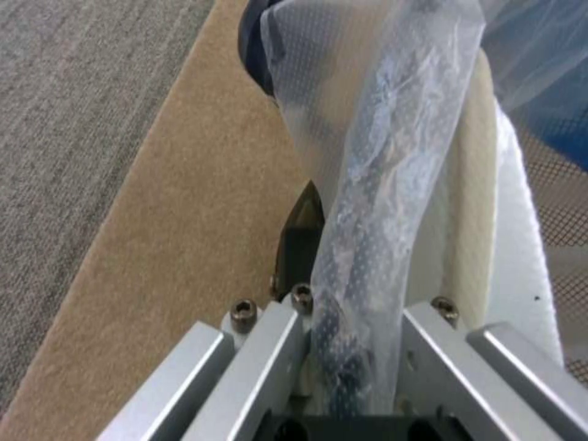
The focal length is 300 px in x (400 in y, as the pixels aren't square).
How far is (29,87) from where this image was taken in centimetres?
43.4

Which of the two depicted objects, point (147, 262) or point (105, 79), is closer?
point (147, 262)

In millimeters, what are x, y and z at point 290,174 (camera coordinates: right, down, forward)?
(-5, -58, 477)

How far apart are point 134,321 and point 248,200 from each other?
192 mm

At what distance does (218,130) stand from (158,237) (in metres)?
0.160

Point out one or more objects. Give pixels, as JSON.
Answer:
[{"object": "clear plastic liner", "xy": [380, 184]}]

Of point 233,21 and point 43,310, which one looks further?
point 233,21

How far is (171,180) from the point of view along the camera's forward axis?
0.432 meters

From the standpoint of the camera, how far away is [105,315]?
1.169 ft

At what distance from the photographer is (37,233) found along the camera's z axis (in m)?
0.374

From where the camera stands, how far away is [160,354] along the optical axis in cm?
35.7

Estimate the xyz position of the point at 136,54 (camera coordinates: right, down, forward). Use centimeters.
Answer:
(-26.1, -21.1, 49.4)

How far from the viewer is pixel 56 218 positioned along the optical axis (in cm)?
38.5

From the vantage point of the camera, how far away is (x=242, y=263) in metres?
0.415

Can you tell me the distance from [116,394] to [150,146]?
25.6cm

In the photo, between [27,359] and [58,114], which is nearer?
[27,359]

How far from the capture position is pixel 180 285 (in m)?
0.388

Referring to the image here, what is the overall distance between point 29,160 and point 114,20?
0.231 metres
